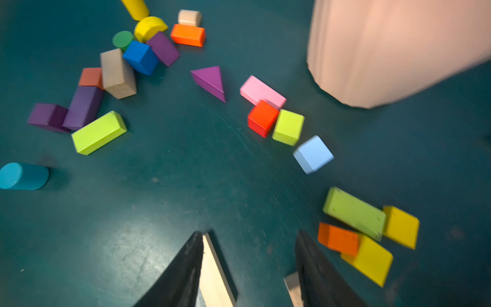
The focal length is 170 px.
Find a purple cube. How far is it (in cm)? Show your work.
Position in the image: (164, 49)
Edge pixels: (156, 55), (171, 42)
Span in pixels = √((171 - 156)² + (55 - 42)²) = 20 px
Real span ≈ 3.1 cm
Distance = focal length × real span / span in pixels = 170 × 3.1 / 20 = 26.4 cm
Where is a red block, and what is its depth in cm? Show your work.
Position in the image: (261, 118)
Edge pixels: (251, 110), (272, 125)
Span in pixels = √((272 - 251)² + (125 - 110)²) = 26 px
Real span ≈ 3.2 cm
Distance = focal length × real span / span in pixels = 170 × 3.2 / 26 = 20.9 cm
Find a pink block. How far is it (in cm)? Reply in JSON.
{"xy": [254, 91], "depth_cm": 24.7}
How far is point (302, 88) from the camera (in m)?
0.264
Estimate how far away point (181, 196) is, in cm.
22.2
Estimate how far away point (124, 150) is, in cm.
24.1
